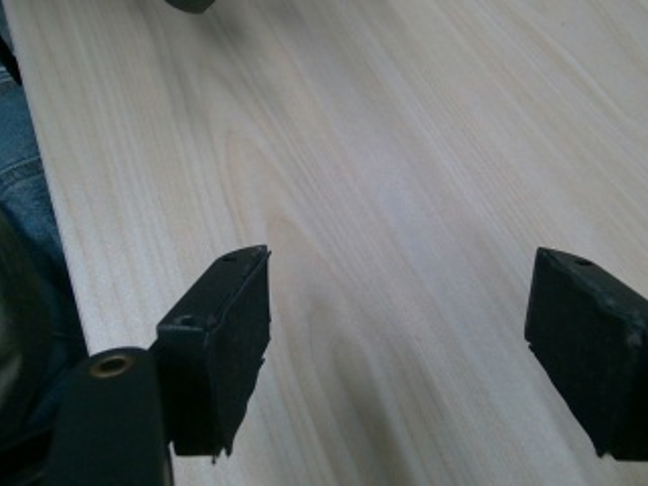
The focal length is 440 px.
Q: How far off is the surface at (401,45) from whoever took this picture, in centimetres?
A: Maybe 20.1 centimetres.
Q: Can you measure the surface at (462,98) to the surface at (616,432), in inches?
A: I'd say 6.0 inches.
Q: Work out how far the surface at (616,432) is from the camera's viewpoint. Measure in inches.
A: Looks like 2.6 inches.
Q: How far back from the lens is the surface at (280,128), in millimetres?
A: 180 millimetres.
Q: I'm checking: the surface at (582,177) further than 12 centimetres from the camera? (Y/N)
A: Y
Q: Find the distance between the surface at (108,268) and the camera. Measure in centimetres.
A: The depth is 15.4 centimetres.
